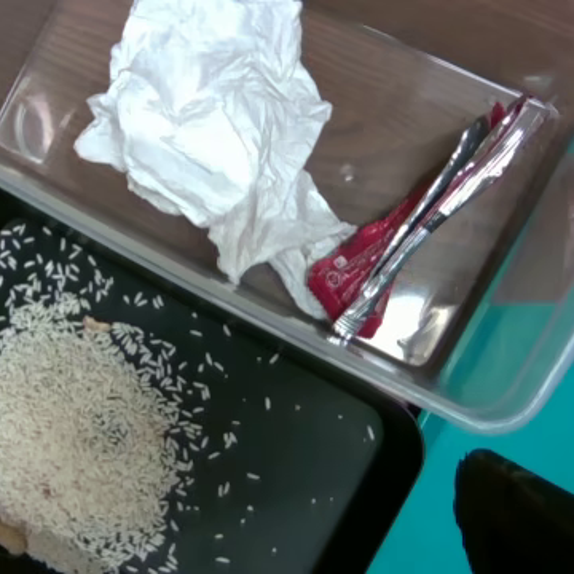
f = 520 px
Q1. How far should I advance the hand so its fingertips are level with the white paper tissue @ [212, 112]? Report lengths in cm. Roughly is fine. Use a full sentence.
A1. Only counting the approach direction, the white paper tissue @ [212, 112] is forward of the fingertip plane by 21 cm.

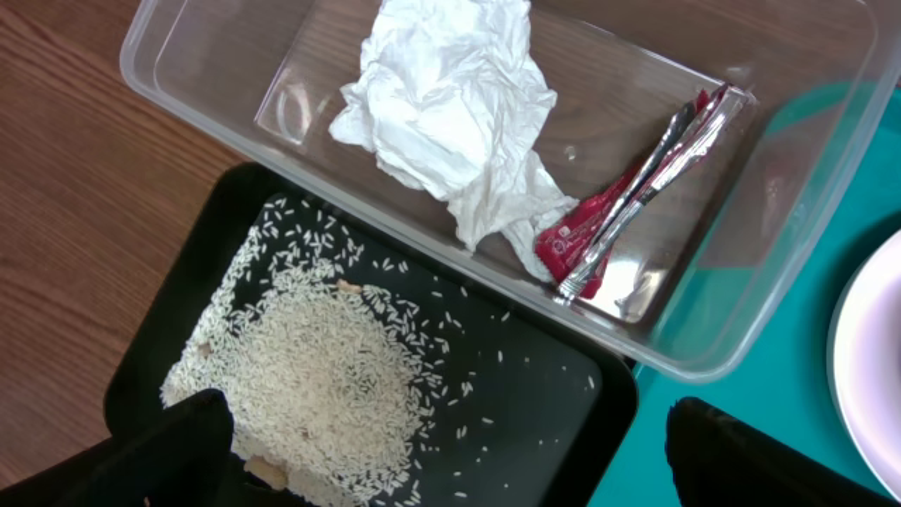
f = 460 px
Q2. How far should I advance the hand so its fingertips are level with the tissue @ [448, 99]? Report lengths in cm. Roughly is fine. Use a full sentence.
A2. Only counting the approach direction, the tissue @ [448, 99] is forward of the fingertip plane by 21 cm.

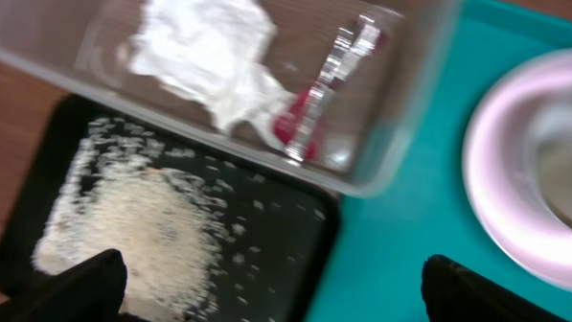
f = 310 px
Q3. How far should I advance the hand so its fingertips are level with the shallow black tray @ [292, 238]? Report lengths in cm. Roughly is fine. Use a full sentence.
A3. Only counting the approach direction, the shallow black tray @ [292, 238] is forward of the fingertip plane by 15 cm.

